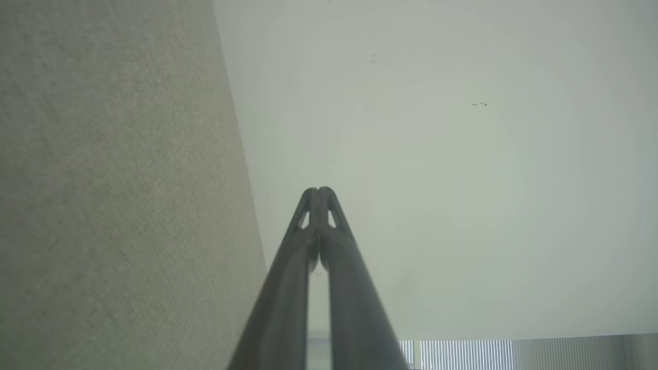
Find the distance between the pale wall at pixel (437,180) and the spot at (536,58). A rough figure will do. Tell me briefly. The distance is about 338 millimeters.
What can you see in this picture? A dark gripper points into the view in front of a large plain pale surface, with a greyish-beige speckled surface on the left and a strip of vertical ribbed or slatted material at the bottom right.
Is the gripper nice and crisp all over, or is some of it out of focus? Some of it is out of focus, especially the part nearest the bottom edge.
depth check: the spot at (457,213) beyond the spot at (585,82)? Reply YES or NO. YES
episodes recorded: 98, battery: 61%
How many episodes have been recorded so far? 98 episodes have been recorded.
Depth order question: does the pale wall at pixel (437,180) come after the spot at (536,58) going away from the camera? Reply YES or NO. YES
